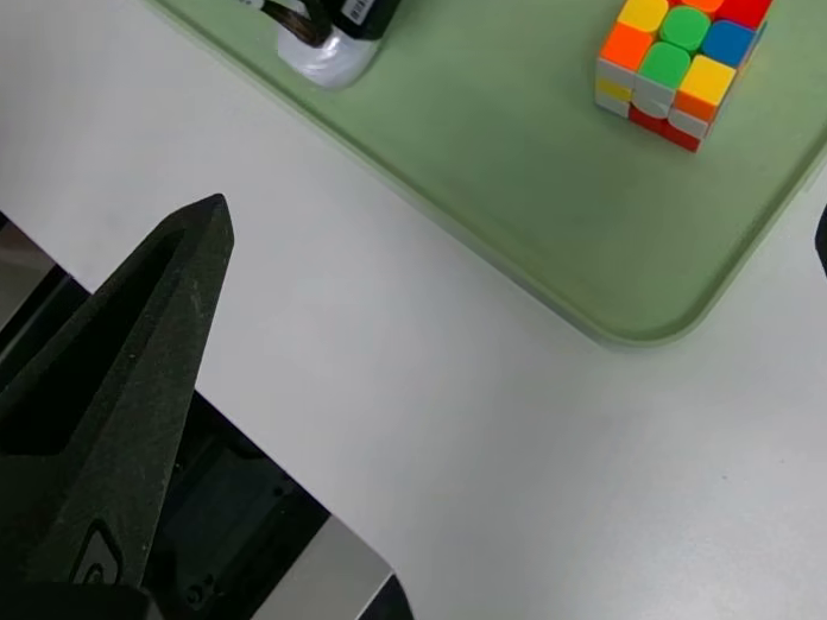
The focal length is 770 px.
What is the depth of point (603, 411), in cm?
35.4
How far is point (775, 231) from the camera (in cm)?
35.8
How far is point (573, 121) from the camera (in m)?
0.382
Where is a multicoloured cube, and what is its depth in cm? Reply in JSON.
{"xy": [689, 27], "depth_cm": 32.3}
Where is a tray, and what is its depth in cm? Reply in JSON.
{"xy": [620, 221], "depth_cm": 36.8}
